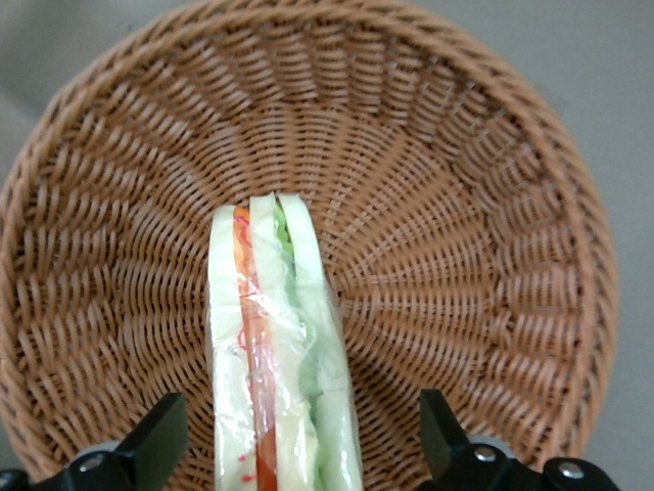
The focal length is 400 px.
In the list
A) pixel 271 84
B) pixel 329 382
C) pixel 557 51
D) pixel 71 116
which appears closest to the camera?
pixel 329 382

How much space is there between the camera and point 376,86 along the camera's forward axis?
20.5 cm

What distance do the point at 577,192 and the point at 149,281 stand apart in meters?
0.226

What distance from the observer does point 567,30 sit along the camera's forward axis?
23.7 cm

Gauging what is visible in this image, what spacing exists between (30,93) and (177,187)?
0.114 metres

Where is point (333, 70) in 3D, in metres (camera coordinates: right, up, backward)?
(0.002, 0.092, -0.201)

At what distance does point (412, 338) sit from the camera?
0.225 meters

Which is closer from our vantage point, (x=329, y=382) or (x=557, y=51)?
(x=329, y=382)

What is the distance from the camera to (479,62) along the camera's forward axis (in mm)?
176

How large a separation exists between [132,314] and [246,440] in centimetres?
13.3

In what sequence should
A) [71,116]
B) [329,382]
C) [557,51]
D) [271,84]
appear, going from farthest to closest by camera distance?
[557,51] → [271,84] → [71,116] → [329,382]

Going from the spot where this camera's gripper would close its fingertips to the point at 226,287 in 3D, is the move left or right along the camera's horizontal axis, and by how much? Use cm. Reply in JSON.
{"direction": "left", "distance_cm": 3.0}

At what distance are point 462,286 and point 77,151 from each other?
0.210m

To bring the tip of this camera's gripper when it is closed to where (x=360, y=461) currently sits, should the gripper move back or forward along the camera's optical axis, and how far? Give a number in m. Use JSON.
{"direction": "back", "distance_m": 0.023}

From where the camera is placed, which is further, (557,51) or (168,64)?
(557,51)

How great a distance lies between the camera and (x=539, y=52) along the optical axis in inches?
9.33

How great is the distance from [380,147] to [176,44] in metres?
0.112

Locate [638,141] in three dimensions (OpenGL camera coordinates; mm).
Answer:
(185, 66, -237)

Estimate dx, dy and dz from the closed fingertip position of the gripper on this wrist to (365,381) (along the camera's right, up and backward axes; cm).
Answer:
(3.2, -2.1, -6.1)

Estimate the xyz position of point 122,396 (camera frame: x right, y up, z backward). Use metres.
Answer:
(-0.117, -0.082, -0.222)

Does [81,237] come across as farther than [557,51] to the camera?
No

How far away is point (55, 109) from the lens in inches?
7.11

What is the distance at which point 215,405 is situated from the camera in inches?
5.58

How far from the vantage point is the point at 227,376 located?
0.143 meters

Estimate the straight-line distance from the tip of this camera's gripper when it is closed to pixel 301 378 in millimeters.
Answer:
25

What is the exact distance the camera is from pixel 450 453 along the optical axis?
10.9cm

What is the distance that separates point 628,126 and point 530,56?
72mm
